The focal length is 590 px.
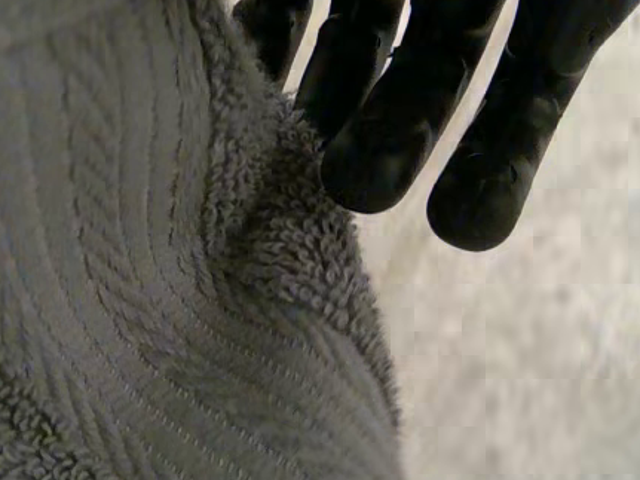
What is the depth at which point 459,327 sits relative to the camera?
60.8cm

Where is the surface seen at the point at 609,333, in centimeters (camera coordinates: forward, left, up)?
(56.0, -27.2, -8.8)

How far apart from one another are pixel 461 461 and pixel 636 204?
0.30 meters

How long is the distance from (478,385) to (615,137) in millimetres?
287

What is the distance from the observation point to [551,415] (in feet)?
1.82

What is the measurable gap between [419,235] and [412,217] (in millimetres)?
23

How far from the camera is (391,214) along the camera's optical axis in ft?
2.20

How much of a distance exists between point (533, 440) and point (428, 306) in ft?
0.53

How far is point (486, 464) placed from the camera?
0.56 metres

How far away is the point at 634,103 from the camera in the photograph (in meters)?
0.61

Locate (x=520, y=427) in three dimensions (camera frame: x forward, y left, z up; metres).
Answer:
(0.560, -0.190, -0.178)

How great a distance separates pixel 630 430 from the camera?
530 millimetres

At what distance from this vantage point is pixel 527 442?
554 mm

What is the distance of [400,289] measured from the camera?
25.29 inches

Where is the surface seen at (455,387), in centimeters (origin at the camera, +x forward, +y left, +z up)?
(59.1, -13.5, -14.8)

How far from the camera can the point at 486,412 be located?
0.57 meters
